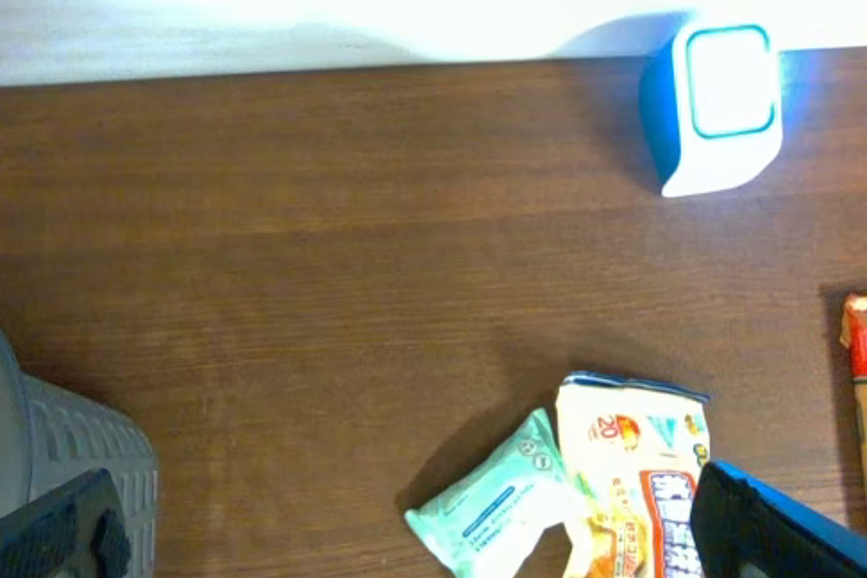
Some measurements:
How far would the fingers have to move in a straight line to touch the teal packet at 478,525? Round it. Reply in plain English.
Straight-line range from the fingertips to the teal packet at 478,525: 14 in.
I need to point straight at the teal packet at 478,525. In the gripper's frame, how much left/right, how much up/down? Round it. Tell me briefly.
The gripper should go 2 in right and 10 in down.
